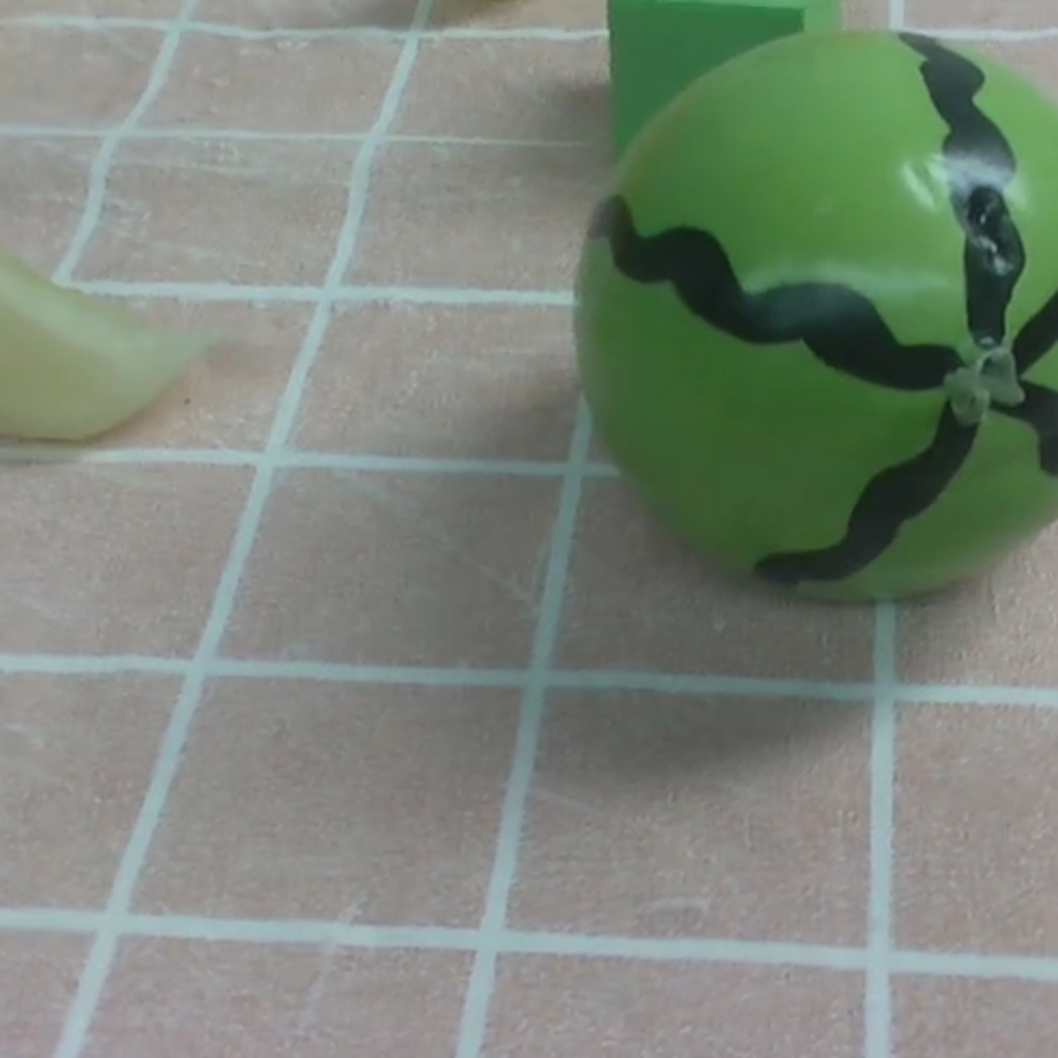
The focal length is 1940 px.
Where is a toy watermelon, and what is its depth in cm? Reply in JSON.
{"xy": [861, 258], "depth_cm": 23.0}
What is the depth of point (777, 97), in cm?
24.0
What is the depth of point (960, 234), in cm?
23.0
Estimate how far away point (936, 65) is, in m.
0.244
